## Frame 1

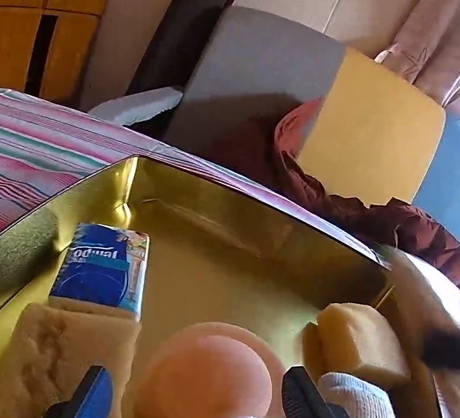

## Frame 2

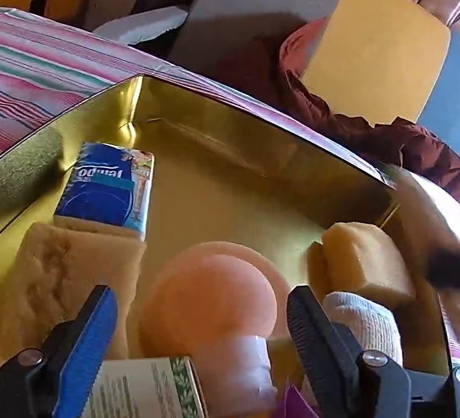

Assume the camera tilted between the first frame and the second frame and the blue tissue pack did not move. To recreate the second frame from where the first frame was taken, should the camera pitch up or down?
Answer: down
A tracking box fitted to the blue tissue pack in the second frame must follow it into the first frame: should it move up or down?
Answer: down
